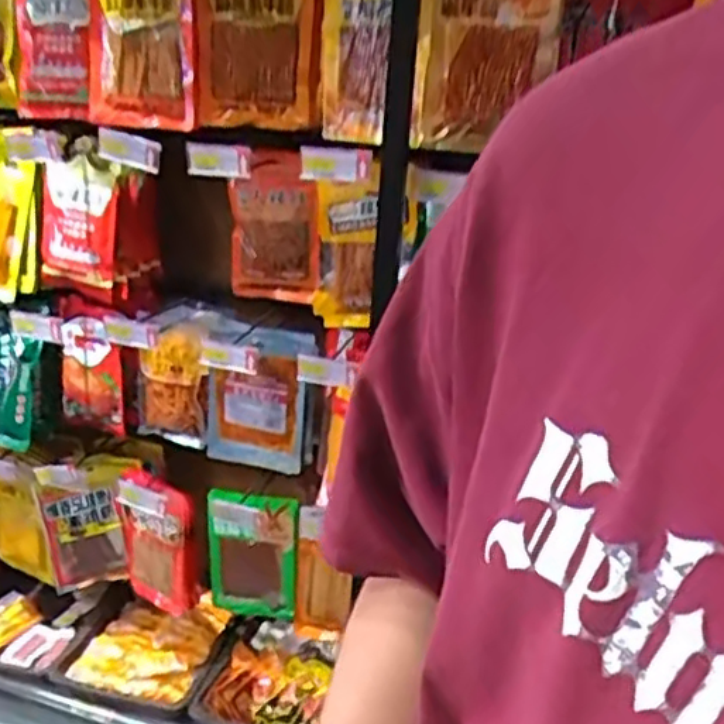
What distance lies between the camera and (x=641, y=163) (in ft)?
0.830

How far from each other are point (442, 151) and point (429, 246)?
0.811 m

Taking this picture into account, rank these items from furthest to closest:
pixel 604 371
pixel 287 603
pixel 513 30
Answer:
pixel 287 603 → pixel 513 30 → pixel 604 371

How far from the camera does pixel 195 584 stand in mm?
1593

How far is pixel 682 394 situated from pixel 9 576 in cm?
185.8

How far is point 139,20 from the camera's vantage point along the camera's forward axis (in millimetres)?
1169

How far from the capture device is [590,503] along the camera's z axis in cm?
25.4

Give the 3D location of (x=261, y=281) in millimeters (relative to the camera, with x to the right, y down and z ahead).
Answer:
(-175, -141, 1409)

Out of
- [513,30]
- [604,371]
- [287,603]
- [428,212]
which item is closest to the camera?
[604,371]

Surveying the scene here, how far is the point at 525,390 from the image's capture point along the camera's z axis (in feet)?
0.933

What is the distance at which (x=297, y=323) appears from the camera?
1.393 metres

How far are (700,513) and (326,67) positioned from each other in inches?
43.30

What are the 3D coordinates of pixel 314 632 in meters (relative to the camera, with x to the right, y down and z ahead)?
(-0.093, 0.524, 1.581)

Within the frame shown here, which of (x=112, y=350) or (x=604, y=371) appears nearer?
(x=604, y=371)

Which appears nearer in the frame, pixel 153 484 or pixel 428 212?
pixel 428 212

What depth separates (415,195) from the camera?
43.90 inches

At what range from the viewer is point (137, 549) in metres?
1.551

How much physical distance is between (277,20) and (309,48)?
6.2 centimetres

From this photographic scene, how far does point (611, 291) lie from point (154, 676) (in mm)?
1556

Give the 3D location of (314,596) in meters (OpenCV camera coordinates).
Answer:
(-0.091, 0.439, 1.532)

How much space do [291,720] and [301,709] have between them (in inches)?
1.24

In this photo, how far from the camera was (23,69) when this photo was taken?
1.257 m

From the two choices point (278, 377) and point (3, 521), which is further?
point (3, 521)
